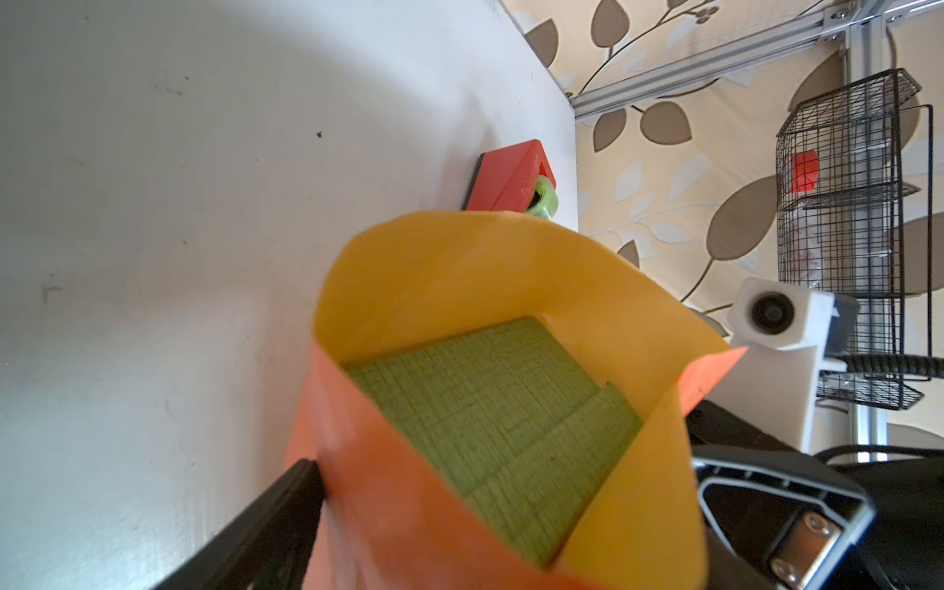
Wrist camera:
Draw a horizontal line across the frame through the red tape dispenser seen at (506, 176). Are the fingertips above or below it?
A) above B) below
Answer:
B)
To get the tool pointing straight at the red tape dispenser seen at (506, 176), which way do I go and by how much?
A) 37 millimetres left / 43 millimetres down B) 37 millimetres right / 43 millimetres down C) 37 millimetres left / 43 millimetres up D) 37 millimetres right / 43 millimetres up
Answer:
D)
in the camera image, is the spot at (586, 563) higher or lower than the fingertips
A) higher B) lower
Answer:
B)
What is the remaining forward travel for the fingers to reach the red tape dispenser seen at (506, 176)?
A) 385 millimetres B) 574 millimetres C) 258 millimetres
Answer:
C)
